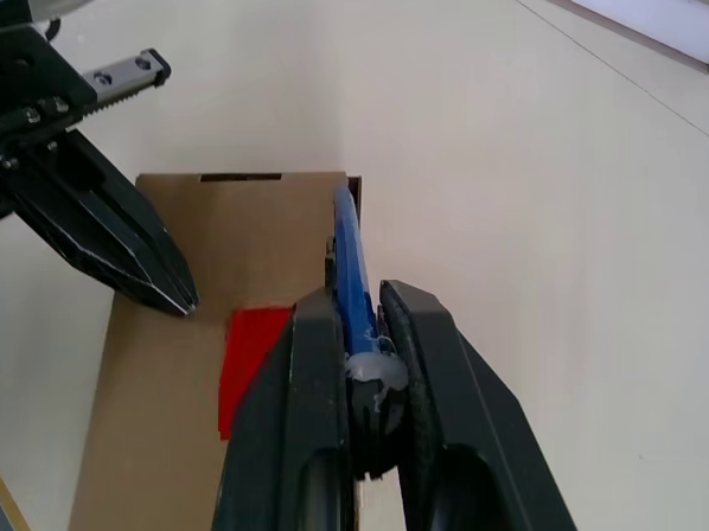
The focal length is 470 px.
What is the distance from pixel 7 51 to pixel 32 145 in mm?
28

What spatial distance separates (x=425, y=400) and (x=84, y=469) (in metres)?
0.13

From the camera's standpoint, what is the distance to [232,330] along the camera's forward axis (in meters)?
0.16

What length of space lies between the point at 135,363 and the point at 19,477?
0.13m

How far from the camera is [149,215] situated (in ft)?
0.51

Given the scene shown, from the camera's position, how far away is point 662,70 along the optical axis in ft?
0.98

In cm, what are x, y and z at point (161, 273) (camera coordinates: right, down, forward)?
(-6.4, 0.3, 15.2)

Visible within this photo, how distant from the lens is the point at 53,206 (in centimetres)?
14.0

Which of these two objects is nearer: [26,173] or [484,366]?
[484,366]

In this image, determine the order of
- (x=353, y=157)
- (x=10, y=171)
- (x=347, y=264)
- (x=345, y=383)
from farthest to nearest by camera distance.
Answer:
(x=353, y=157) → (x=10, y=171) → (x=347, y=264) → (x=345, y=383)

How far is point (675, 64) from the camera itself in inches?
11.83

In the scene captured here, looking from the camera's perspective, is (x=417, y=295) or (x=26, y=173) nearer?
(x=417, y=295)

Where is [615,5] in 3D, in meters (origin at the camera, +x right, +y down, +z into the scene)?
(0.170, -0.170, 0.305)

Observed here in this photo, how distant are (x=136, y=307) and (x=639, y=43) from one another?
341mm

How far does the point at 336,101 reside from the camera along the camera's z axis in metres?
0.29

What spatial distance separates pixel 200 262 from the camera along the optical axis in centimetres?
17.2

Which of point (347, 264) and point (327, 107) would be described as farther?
point (327, 107)

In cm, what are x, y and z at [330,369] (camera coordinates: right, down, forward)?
(-0.3, 1.4, 6.5)

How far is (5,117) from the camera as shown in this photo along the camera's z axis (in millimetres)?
130

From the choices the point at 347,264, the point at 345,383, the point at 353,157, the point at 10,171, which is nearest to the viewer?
the point at 345,383

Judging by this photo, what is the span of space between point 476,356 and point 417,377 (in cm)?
1.1

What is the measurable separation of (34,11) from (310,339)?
13.4cm

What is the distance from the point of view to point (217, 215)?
7.11 inches
